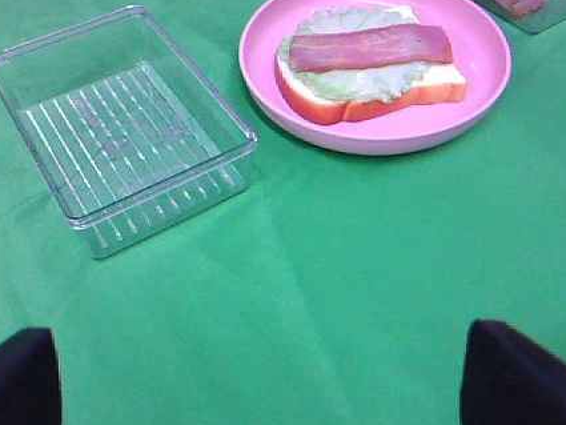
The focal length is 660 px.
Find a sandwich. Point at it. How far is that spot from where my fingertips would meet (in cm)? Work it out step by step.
Where the fingertips would meet: pixel (257, 370), depth ~ 12.1 cm
Sandwich: pixel (357, 63), depth ~ 51.0 cm
Forward = object depth - fingertip depth = 51.0 - 12.1 = 38.9 cm
Right of the fingertips ~ 7.7 cm
Down from the fingertips ~ -13.6 cm
Distance = sqrt(forward**2 + right**2 + down**2) = sqrt(38.9**2 + 7.7**2 + (-13.6)**2) = 41.9 cm
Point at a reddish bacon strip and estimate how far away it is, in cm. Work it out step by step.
Pixel: (398, 43)
Opposite edges: (290, 52), (449, 41)
Size in the image = sqrt((449 - 290)**2 + (52 - 41)**2) = 159 px
True size ~ 12.5 cm
Distance = focal length * true size / size in the image = 660 * 12.5 / 159 = 51.9 cm
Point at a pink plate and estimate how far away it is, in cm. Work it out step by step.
Pixel: (481, 49)
Opposite edges: (240, 62), (510, 62)
Size in the image = 510 - 240 = 270 px
True size ~ 20.7 cm
Distance = focal length * true size / size in the image = 660 * 20.7 / 270 = 50.6 cm
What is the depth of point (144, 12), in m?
0.533
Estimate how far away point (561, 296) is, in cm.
40.8
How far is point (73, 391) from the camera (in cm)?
37.7
